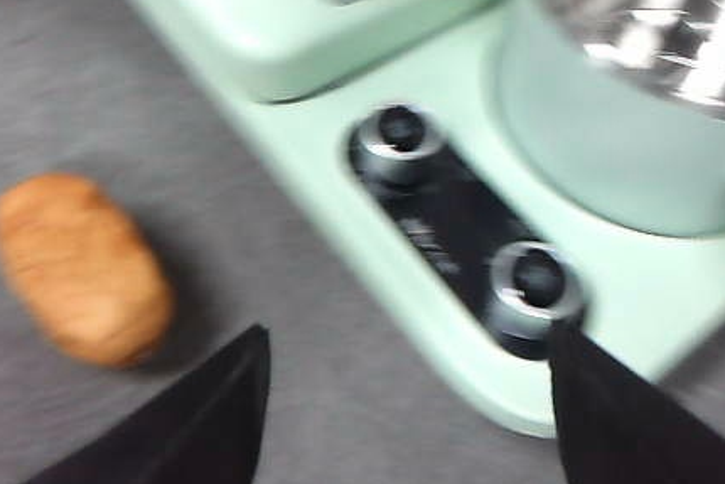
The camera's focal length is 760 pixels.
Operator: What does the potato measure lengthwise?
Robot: Probably 0.095 meters.
